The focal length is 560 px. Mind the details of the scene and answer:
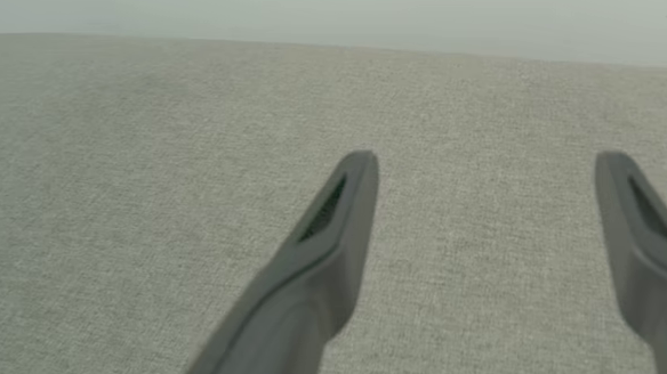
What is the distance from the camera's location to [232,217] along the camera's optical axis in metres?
0.355

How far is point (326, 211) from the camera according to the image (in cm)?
9.7

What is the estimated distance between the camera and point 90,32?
0.875 m

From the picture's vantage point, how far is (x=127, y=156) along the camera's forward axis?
1.388ft

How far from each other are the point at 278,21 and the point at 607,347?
0.601 metres

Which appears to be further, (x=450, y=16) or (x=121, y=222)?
(x=450, y=16)

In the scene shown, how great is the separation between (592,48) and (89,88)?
1.636ft

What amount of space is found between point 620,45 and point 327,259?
606 millimetres

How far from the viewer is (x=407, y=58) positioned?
496 mm

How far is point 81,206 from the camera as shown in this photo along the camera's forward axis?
387 mm

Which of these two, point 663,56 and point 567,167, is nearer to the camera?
point 567,167

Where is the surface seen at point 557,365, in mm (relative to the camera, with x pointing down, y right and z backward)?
(81, 99, -242)

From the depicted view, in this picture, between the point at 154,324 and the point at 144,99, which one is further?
the point at 144,99

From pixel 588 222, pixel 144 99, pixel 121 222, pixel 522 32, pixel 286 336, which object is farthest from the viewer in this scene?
pixel 522 32

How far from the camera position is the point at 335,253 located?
8.8 centimetres

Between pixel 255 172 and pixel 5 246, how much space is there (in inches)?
5.54

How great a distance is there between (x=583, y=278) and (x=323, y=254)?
0.225 metres

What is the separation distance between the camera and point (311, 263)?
0.283ft

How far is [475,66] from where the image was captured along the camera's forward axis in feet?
1.522

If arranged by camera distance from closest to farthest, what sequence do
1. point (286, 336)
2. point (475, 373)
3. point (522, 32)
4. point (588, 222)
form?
point (286, 336) < point (475, 373) < point (588, 222) < point (522, 32)

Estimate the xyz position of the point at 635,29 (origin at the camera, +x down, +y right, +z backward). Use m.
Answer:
(-0.175, 0.329, -0.556)

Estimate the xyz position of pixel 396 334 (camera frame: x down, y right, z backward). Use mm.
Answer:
(69, 30, -272)
